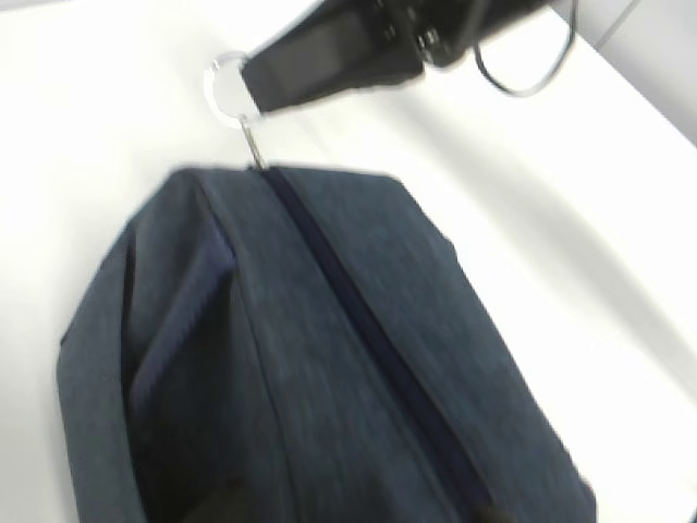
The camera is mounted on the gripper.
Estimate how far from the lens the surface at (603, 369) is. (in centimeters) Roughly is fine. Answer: 43
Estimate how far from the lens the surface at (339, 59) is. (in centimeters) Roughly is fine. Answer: 25
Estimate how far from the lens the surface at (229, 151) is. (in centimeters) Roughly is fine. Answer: 45
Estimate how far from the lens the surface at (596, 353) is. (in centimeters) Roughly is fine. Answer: 44
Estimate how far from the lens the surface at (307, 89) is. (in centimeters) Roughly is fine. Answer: 26
